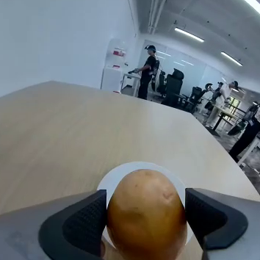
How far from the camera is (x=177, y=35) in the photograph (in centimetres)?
318.6

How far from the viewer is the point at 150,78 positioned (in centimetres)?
271.3

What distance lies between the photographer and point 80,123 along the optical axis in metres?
0.313

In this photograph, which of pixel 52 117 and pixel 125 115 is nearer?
pixel 52 117

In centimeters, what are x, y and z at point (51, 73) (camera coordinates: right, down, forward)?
(-52.7, -37.9, 63.9)

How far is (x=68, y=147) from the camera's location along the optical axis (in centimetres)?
22.5

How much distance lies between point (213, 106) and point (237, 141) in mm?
1458

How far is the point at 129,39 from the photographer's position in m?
2.515

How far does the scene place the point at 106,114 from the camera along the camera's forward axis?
0.396 metres

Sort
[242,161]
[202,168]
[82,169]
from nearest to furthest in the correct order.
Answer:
[82,169] < [202,168] < [242,161]

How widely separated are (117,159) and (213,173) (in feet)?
0.818

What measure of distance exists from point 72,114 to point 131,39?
351.1 centimetres

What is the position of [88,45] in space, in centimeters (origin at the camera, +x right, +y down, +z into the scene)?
(-42.5, -82.8, 93.7)

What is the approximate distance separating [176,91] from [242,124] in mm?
1347

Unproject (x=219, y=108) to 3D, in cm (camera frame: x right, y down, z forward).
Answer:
(220.9, -58.2, 224.3)

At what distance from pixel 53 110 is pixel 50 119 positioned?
6.2 cm

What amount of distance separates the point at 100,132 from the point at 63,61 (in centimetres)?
78.2

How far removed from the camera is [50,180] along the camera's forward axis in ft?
0.502

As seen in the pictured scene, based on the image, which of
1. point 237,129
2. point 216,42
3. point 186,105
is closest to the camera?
point 237,129

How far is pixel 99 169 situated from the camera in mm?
197

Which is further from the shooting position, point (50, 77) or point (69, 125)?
point (50, 77)

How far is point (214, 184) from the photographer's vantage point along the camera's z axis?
196mm

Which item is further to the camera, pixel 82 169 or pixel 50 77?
pixel 50 77
